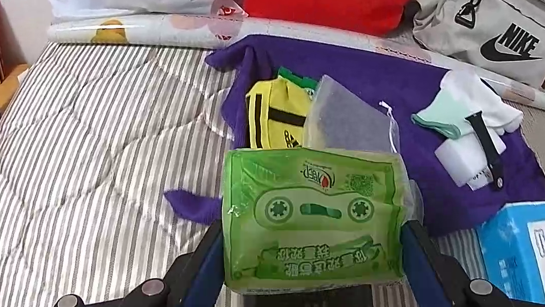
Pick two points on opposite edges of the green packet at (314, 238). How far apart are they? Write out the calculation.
True size: about 5.1 cm
Edge pixels: (312, 150), (316, 289)
Apparent size = sqrt((316 - 312)^2 + (289 - 150)^2) = 139 px
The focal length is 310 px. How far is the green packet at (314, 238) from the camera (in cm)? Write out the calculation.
Distance = focal length * true size / apparent size = 310 * 5.1 / 139 = 11.4 cm
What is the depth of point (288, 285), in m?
0.10
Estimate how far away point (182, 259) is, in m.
0.09
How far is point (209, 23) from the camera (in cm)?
31.7
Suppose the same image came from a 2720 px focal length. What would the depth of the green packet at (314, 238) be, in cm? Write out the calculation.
Distance = focal length * true size / apparent size = 2720 * 5.1 / 139 = 99.8 cm
